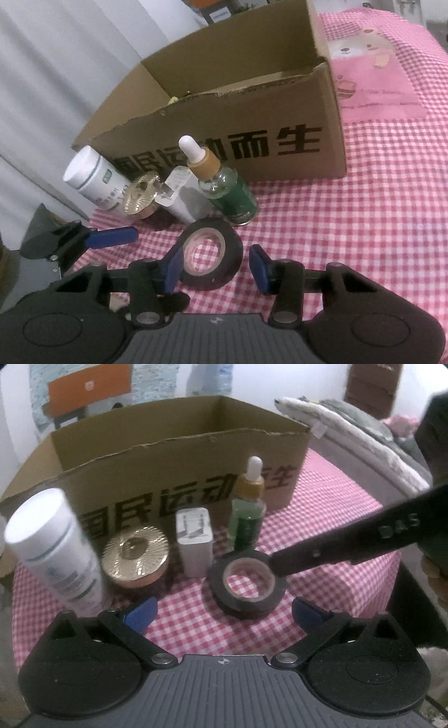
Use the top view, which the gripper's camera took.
in the picture how much farther away the pink checked cloth seen at (376, 230) is than the spot at (263, 284)
The pink checked cloth seen at (376, 230) sits 4.8 centimetres further back.
Less than 50 centimetres between the lens and the spot at (186, 179)? (yes/no)
Yes
Is the spot at (242, 276) less than 10 centimetres from the camera? (yes/no)
No
Which is closer to the camera if you compare the spot at (220, 165) and the spot at (388, 64)?
Closer: the spot at (220, 165)
Looking at this photo, what's the depth of the spot at (310, 141)?
Its depth is about 15.6 centimetres.
What's the range from the camera to the spot at (61, 206)?
Approximately 92.8 centimetres.
The pink checked cloth seen at (376, 230) and the spot at (388, 64): distance?
Around 23.7 centimetres.
